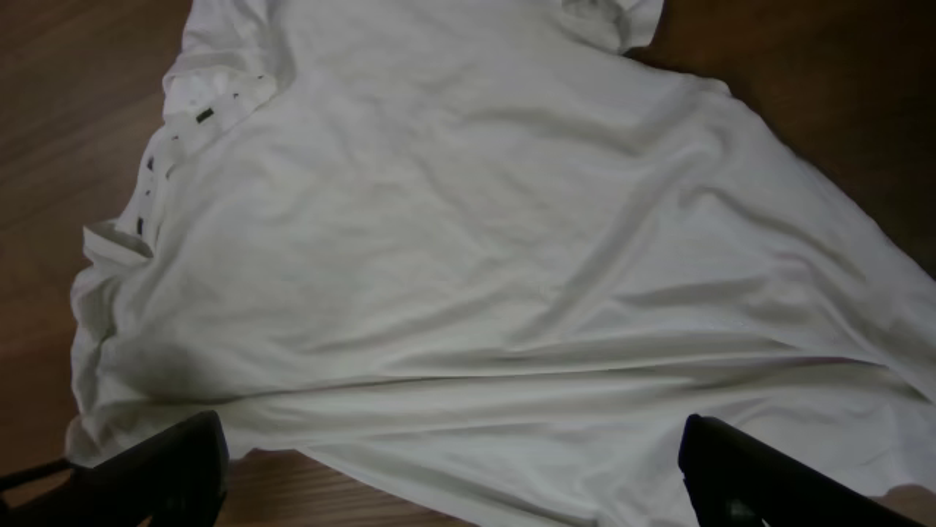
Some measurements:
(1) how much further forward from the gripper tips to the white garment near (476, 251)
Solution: 9.2 inches.
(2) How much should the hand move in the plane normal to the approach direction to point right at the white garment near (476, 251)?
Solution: Right by 0.3 inches and down by 2.4 inches.
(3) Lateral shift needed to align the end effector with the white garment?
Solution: Right by 0.3 inches.
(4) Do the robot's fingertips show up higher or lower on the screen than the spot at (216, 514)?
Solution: Higher.
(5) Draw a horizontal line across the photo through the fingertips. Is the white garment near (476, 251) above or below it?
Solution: Above.
